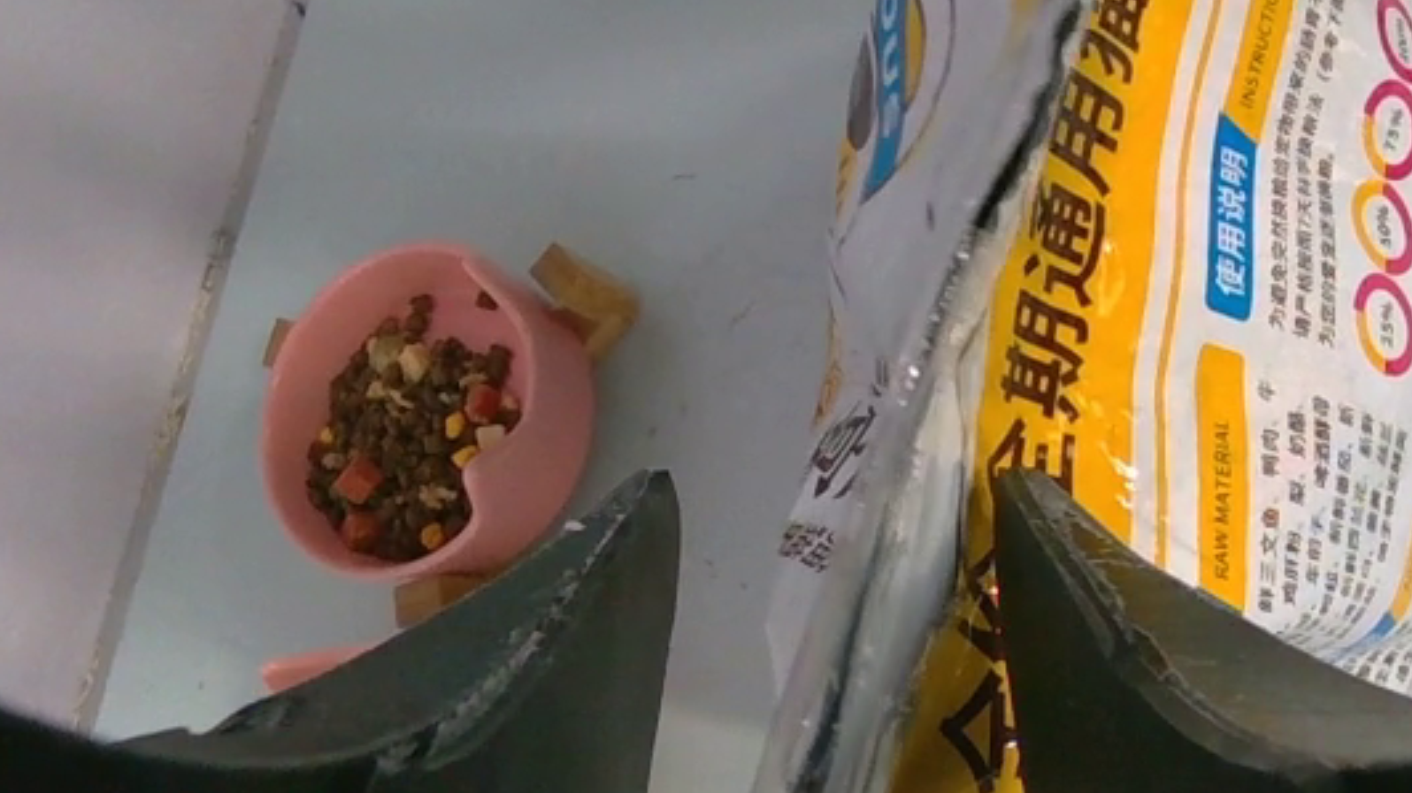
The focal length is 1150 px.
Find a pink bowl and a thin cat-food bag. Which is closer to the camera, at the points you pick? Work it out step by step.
Pink bowl: pixel (518, 481), depth ≈ 39.9 cm
Thin cat-food bag: pixel (1246, 311), depth ≈ 18.2 cm
Compare the depths: 18.2 < 39.9
Closer: thin cat-food bag
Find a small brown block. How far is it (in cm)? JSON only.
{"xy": [582, 285], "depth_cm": 42.3}
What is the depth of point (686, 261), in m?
0.459
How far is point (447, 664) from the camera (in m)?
0.084
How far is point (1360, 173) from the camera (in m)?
0.202
